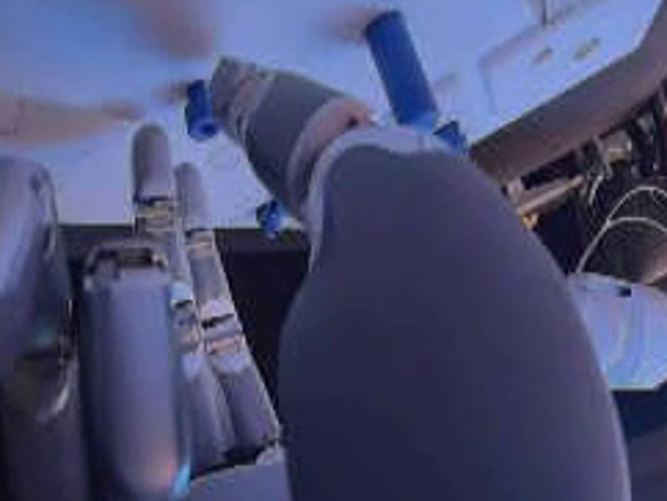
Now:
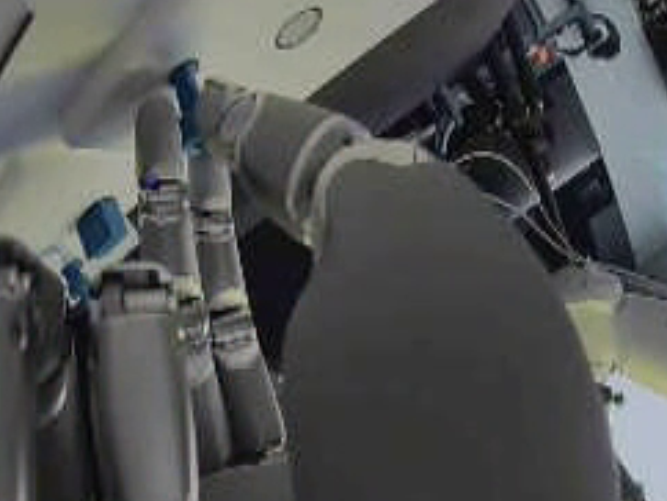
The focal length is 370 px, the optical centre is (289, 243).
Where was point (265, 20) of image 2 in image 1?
[576, 43]
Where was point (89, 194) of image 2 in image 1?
[452, 116]
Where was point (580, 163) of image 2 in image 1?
out of view
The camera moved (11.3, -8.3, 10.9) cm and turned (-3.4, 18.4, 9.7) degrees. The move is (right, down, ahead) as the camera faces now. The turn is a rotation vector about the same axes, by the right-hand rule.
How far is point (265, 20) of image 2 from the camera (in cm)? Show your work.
Match in image 1: (576, 43)
Lens distortion: too large to triangulate
Depth ≈ 12.6 cm
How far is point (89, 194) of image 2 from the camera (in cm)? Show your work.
Match in image 1: (452, 116)
Lens distortion: too large to triangulate
Depth ≈ 15.7 cm
